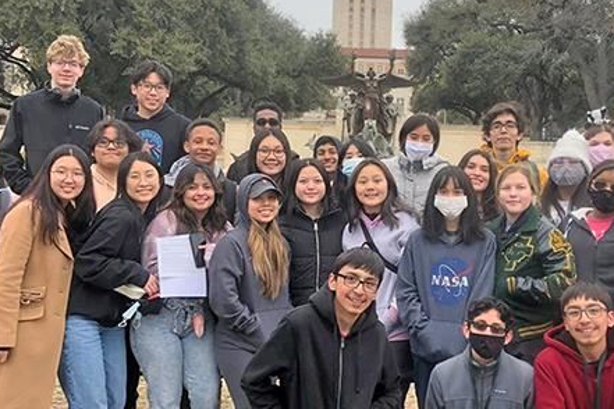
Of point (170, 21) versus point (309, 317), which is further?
point (170, 21)

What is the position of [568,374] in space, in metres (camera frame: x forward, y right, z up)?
(3.68, 1.19, -0.78)

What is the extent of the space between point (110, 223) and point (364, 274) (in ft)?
4.87

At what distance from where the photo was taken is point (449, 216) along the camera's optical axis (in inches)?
174

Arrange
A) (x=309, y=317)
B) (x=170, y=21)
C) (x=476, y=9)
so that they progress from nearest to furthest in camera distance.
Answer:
1. (x=309, y=317)
2. (x=170, y=21)
3. (x=476, y=9)

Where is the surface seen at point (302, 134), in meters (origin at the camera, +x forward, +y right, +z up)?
(37.51, -0.15, 3.12)

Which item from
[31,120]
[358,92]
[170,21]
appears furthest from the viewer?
[170,21]

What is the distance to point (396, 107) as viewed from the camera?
118 ft

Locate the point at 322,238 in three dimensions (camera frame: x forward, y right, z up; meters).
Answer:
(4.81, 0.09, -0.20)

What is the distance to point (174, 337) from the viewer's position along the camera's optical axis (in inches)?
185

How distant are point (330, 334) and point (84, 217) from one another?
154cm

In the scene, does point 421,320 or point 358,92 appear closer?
point 421,320

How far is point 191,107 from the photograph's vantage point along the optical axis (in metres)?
42.9

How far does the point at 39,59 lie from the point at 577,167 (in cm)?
2888

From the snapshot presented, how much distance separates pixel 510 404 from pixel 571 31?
35707 mm

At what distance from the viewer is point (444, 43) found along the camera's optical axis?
43.5m

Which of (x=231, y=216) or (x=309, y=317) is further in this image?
(x=231, y=216)

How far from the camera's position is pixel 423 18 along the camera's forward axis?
45.5 m

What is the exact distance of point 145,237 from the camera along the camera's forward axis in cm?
476

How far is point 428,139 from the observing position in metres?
5.37

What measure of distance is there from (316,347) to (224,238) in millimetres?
1038

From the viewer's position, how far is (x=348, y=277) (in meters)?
3.80

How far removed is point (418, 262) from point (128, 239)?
5.11ft
